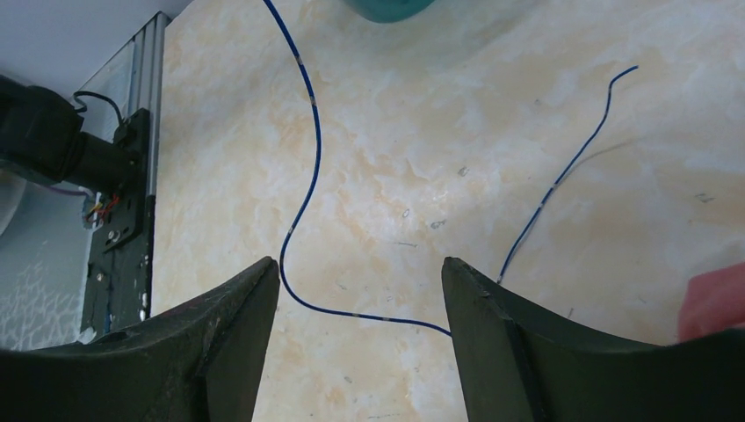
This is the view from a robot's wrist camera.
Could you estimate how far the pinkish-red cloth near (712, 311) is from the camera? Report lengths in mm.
142 mm
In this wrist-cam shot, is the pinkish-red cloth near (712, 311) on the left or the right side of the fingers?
Right
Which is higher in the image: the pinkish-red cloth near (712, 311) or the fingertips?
The fingertips
